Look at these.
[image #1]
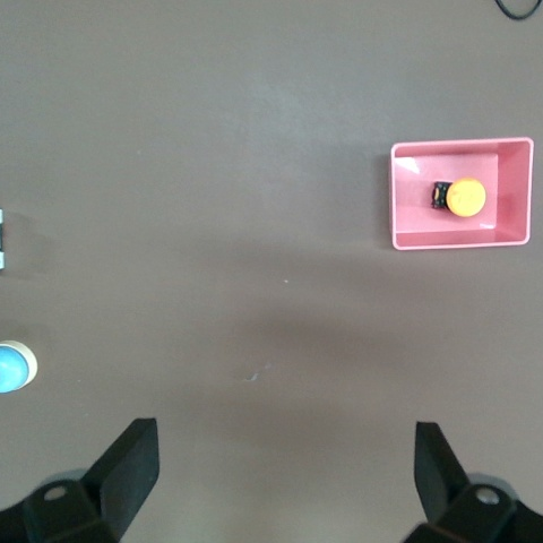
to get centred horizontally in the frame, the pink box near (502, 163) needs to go left.
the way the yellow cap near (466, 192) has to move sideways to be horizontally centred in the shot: left.
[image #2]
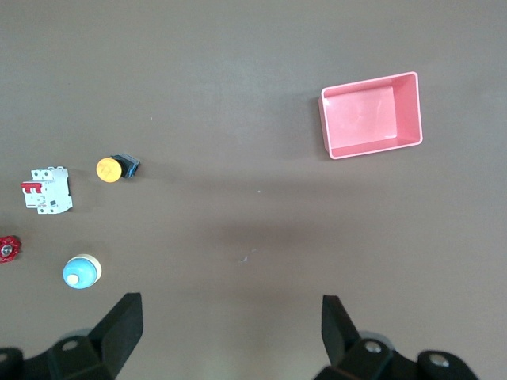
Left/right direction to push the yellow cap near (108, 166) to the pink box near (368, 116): right.
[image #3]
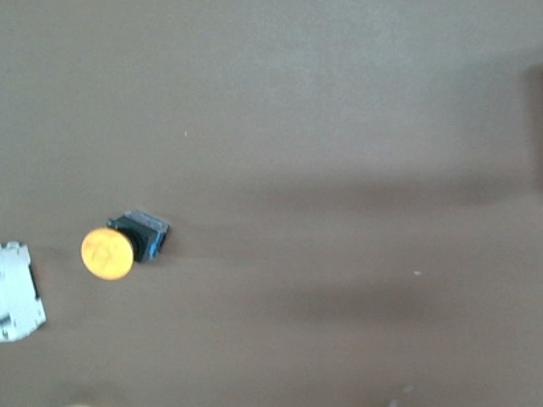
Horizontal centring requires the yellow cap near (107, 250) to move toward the right.
